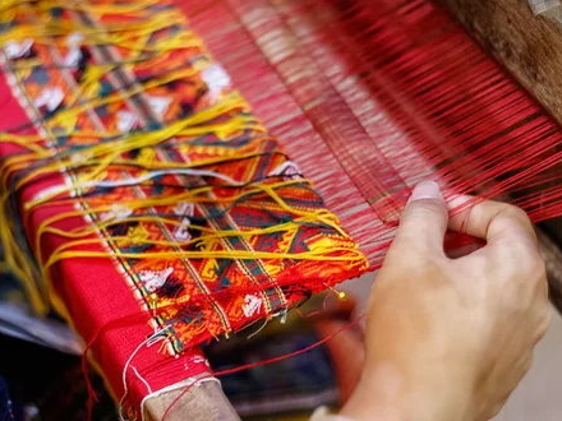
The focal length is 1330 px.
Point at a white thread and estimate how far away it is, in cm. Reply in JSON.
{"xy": [132, 181], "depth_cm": 63.5}
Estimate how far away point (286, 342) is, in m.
0.69
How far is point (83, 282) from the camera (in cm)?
60.0
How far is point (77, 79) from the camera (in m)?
0.69
